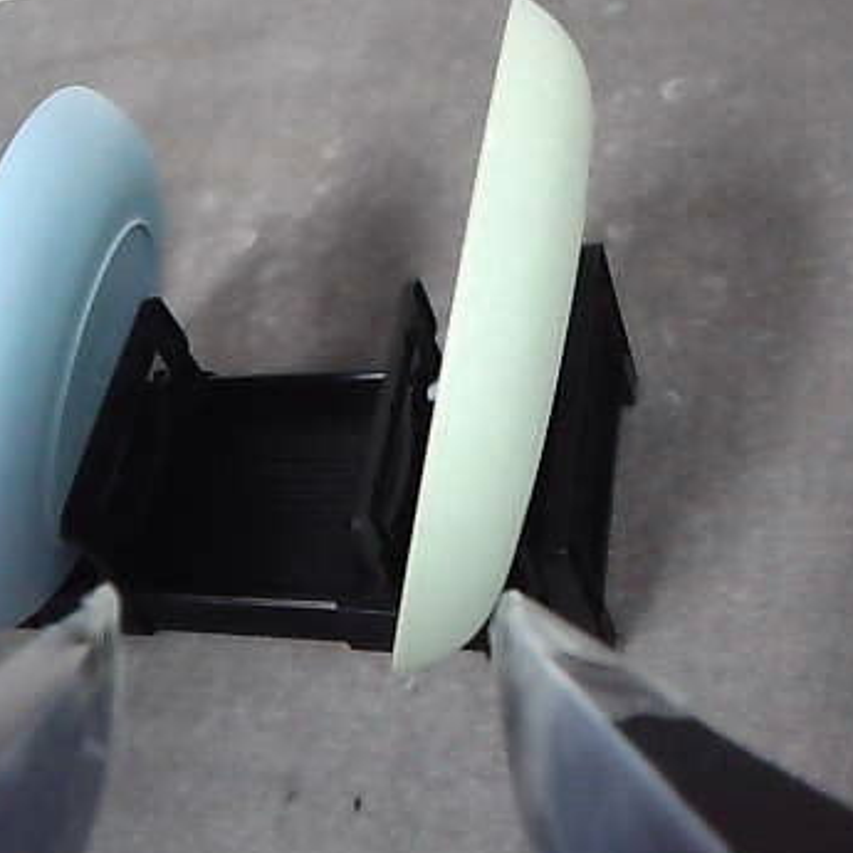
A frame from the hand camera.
The rack at pixel (270, 493) lies ahead of the gripper tips, along the gripper axis, by 29.5 cm.
The rack at pixel (270, 493) lies to the gripper's left.
